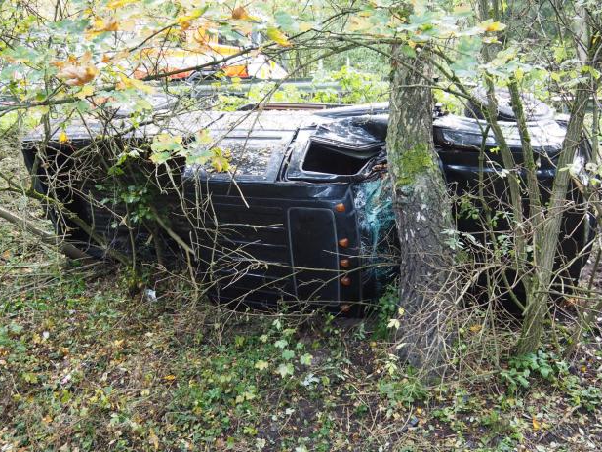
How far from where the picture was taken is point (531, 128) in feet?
15.5

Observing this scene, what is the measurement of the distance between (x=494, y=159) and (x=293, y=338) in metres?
2.44

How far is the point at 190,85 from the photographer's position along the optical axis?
4.96m

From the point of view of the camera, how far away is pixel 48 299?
21.3ft

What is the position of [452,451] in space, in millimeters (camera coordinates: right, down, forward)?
(1045, 1558, 3702)

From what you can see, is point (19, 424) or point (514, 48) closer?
point (514, 48)

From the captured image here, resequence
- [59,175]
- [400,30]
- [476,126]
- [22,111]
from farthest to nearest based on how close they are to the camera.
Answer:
[59,175], [476,126], [22,111], [400,30]

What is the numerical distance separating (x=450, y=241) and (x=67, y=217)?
476 cm

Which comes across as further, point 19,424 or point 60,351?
point 60,351

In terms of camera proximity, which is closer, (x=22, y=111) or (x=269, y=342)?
(x=22, y=111)

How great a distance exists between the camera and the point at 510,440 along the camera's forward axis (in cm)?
367

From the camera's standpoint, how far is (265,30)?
2662mm

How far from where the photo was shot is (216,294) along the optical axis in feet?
18.0

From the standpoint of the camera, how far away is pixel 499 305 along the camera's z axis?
4.57 meters

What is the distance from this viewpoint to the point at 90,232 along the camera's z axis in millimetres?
6361

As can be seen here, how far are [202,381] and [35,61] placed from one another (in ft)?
10.1

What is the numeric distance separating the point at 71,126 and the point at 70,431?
129 inches

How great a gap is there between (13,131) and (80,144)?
303 cm

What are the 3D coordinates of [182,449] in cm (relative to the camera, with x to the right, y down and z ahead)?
(-93, 176, 421)

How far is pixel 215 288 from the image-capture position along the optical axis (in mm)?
5487

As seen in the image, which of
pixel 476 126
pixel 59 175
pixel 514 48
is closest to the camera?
pixel 514 48

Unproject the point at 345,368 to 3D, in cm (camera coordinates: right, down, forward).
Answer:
(39, 123, 463)

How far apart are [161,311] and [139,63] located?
125 inches
